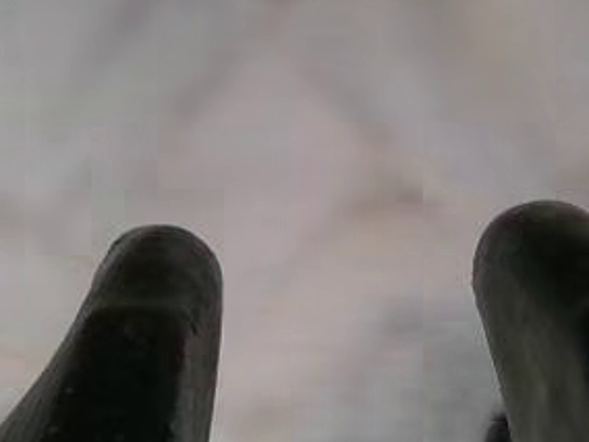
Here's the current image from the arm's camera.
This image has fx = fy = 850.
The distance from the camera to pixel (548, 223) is 0.098 metres.
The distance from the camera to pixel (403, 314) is 0.656 metres.
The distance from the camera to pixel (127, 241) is 0.103 metres.
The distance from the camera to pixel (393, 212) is 0.685 metres.
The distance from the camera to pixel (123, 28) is 0.785 metres.
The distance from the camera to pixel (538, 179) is 0.689 metres.
